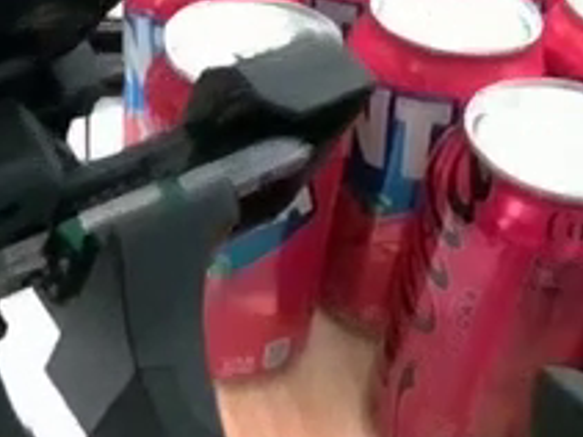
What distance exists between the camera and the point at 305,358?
335 millimetres

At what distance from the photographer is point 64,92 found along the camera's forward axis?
0.152 meters

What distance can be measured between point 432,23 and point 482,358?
10.4 centimetres

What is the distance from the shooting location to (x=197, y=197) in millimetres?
163

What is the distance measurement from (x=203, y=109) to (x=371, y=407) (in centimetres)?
16.2

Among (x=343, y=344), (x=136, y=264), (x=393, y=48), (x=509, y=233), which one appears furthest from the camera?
(x=343, y=344)

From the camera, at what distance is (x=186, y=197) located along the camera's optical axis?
0.534ft

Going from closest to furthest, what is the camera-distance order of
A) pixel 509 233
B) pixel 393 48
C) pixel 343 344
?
1. pixel 509 233
2. pixel 393 48
3. pixel 343 344

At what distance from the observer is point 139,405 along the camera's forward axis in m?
0.157

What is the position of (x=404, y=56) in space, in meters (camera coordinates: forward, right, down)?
(0.281, 0.033, -0.048)

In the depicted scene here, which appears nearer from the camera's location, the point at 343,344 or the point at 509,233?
the point at 509,233

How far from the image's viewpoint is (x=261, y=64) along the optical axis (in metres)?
0.184

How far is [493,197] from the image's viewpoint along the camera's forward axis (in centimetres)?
23.6

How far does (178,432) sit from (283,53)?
8.1cm

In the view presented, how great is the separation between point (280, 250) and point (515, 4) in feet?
0.362

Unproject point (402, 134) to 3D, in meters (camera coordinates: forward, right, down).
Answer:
(0.290, 0.033, -0.026)

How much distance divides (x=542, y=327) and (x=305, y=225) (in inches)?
3.05

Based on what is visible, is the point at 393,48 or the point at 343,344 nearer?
the point at 393,48

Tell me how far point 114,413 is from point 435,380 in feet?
0.436

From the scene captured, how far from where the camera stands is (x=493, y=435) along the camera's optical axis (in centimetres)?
27.6

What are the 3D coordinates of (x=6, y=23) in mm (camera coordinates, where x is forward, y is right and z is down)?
(119, -39, -26)

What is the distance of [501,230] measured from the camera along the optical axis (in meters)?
0.236
